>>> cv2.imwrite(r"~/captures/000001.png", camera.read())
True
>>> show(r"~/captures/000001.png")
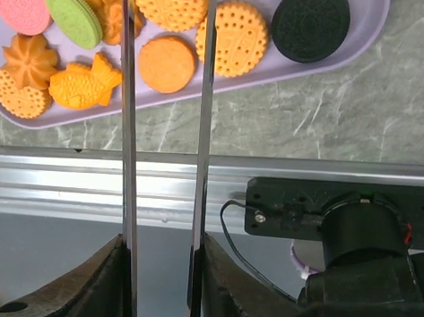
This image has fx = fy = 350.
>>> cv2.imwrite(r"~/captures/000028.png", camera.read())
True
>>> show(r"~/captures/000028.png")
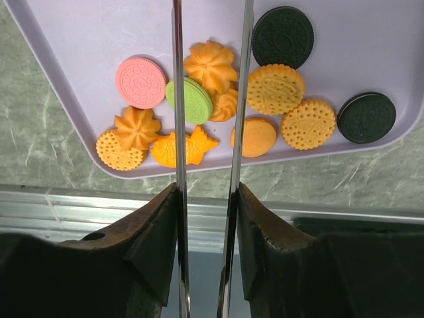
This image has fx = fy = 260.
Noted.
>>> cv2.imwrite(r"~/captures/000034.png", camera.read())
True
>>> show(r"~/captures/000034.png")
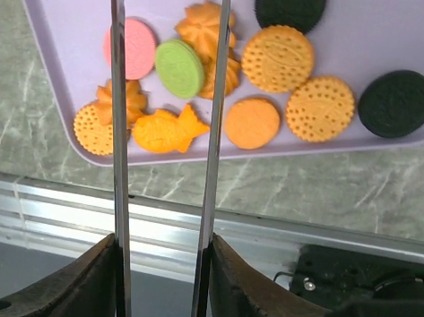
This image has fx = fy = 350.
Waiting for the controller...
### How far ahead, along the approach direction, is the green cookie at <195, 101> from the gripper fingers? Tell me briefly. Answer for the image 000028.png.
Approx. 87 mm.

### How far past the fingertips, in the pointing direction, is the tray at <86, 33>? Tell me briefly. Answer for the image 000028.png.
Roughly 128 mm.

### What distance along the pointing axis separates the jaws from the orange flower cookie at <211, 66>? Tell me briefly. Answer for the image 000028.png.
Something like 101 mm.

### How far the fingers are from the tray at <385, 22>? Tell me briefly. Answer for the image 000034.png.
The fingertips are 213 mm from the tray at <385, 22>.

